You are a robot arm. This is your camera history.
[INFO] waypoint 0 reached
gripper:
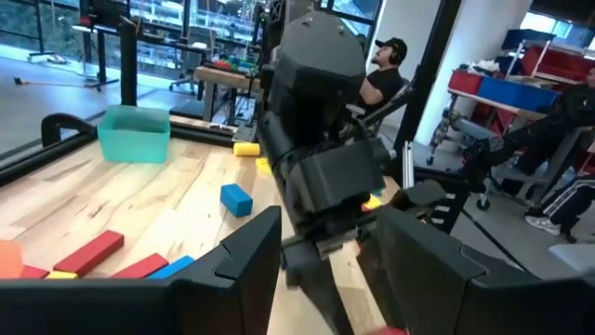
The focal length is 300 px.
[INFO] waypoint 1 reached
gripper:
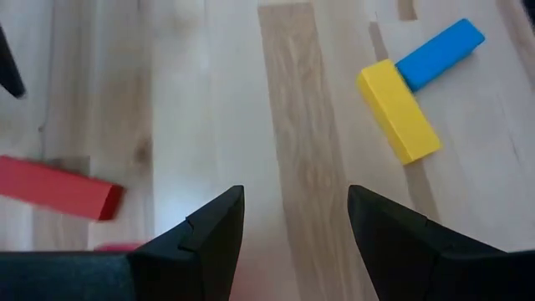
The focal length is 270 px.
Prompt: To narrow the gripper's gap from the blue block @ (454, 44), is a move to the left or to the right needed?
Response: Right

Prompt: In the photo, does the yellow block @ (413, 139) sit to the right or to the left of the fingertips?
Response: Right

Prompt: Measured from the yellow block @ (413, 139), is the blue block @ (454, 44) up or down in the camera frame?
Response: Up

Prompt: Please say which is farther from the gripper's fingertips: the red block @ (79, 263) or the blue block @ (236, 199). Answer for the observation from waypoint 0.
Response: The blue block

